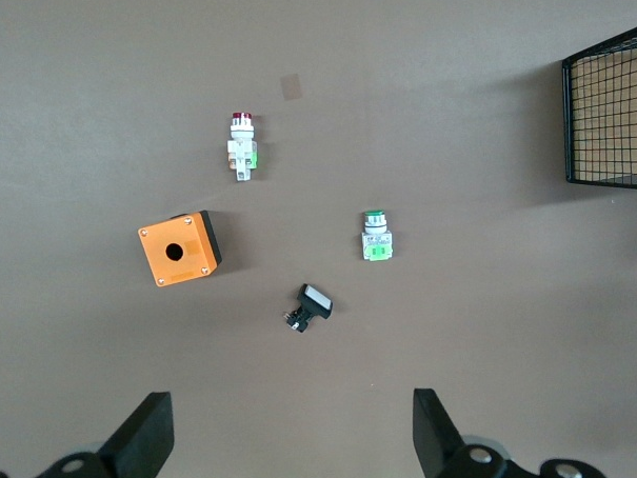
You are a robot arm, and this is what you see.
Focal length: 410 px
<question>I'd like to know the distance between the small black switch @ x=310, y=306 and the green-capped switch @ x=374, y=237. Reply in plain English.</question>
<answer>~12.6 cm</answer>
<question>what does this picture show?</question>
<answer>a robot gripper is above a plain grey surface with a few small parts scattered on it and a wire basket off to the side.</answer>
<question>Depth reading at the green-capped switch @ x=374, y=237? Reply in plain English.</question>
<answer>Depth: 53.3 cm.</answer>
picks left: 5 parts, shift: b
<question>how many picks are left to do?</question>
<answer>there are 5 parts left to pick.</answer>
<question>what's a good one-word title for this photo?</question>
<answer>components</answer>
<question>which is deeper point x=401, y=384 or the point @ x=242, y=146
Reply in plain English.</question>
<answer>I think point x=401, y=384.</answer>
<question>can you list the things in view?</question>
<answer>there's an orange box with a black hole, two white parts with red and green tops, a small black part, a black wire basket and two dark gripper fingers.</answer>
